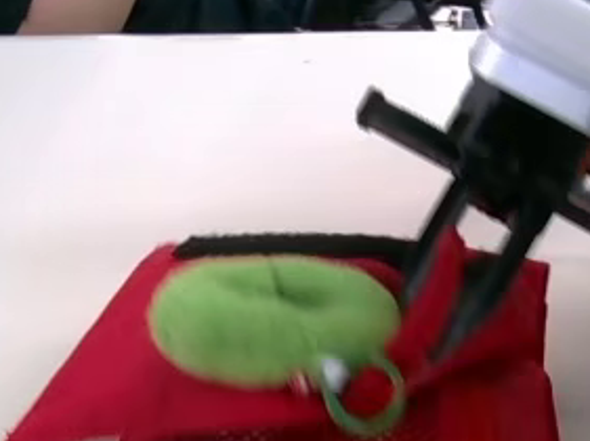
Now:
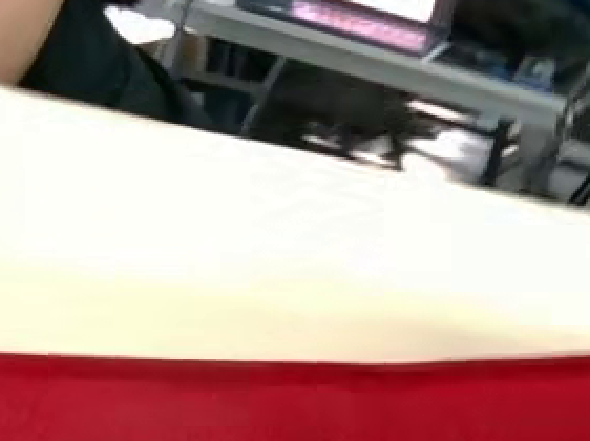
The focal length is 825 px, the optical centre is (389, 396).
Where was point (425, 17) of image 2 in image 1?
out of view
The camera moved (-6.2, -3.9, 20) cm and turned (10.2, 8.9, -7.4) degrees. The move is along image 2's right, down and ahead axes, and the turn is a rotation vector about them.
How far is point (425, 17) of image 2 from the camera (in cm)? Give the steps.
In image 1: out of view, so can't triangulate
Estimated depth ≈ 110.8 cm
